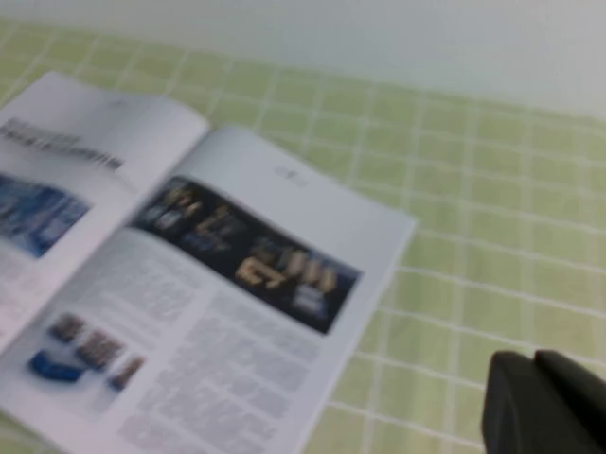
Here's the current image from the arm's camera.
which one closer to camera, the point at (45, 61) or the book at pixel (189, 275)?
The book at pixel (189, 275)
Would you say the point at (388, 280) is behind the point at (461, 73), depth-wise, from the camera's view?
Nope
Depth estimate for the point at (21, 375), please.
Approx. 39.2 cm
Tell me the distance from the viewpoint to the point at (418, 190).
Approx. 49.3 cm
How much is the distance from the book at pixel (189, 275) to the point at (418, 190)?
Approx. 20.6 cm
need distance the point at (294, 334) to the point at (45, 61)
Approx. 40.5 cm
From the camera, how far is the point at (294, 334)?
Approx. 40.8 cm
